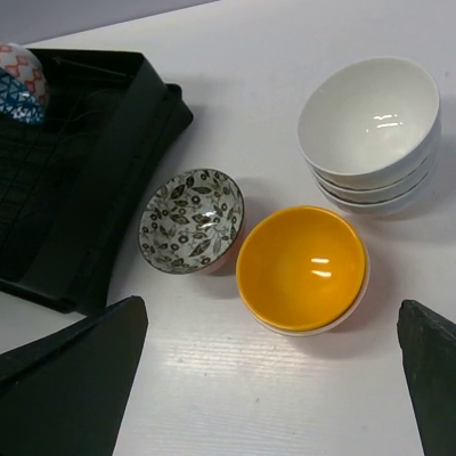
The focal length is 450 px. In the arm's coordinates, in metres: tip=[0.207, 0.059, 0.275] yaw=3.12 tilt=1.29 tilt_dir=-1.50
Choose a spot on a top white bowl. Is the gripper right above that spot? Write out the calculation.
Top white bowl: pixel (365, 123)
Spot straight below the gripper: (374, 392)
Error right in the image ≈ 0.017 m, after correcting for the viewing angle (in raw pixels, the point is left of the landing spot)
Error up in the image ≈ 0.224 m
Image right, in the arm's axes = (cos(yaw), sin(yaw)) = (cos(3.12), sin(3.12)) = (-1.000, 0.022)
Image up, in the arm's axes = (-sin(yaw), cos(yaw)) = (-0.022, -1.000)
Move = error right × image right + error up × image up = 0.017 × (-1.000, 0.022) + 0.224 × (-0.022, -1.000) = (-0.022, -0.224) m
New position = tip + move = (0.207, 0.059) + (-0.022, -0.224) = (0.185, -0.165) m
Length of the move = √((-0.022)² + (-0.224)²) = 0.225 m
Lined up (within 0.02 m)? 0.225 ≥ 0.02, so no
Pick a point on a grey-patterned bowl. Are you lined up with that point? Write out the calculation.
Grey-patterned bowl: pixel (190, 226)
Spot straight below the gripper: (374, 392)
Error right in the image ≈ -0.186 m
Error up in the image ≈ 0.178 m
Image right, in the arm's axes = (cos(yaw), sin(yaw)) = (cos(3.12), sin(3.12)) = (-1.000, 0.022)
Image up, in the arm's axes = (-sin(yaw), cos(yaw)) = (-0.022, -1.000)
Move = error right × image right + error up × image up = -0.186 × (-1.000, 0.022) + 0.178 × (-0.022, -1.000) = (0.182, -0.182) m
New position = tip + move = (0.207, 0.059) + (0.182, -0.182) = (0.389, -0.123) m
Length of the move = √(0.182² + (-0.182)²) = 0.257 m
Lined up (within 0.02 m)? 0.257 ≥ 0.02, so no
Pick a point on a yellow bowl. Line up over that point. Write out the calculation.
Yellow bowl: pixel (300, 271)
Spot straight below the gripper: (374, 392)
Error right in the image ≈ -0.057 m
Error up in the image ≈ 0.106 m
Image right, in the arm's axes = (cos(yaw), sin(yaw)) = (cos(3.12), sin(3.12)) = (-1.000, 0.022)
Image up, in the arm's axes = (-sin(yaw), cos(yaw)) = (-0.022, -1.000)
Move = error right × image right + error up × image up = -0.057 × (-1.000, 0.022) + 0.106 × (-0.022, -1.000) = (0.055, -0.107) m
New position = tip + move = (0.207, 0.059) + (0.055, -0.107) = (0.262, -0.048) m
Length of the move = √(0.055² + (-0.107)²) = 0.120 m
Lined up already (within 0.02 m)? 0.120 ≥ 0.02, so no
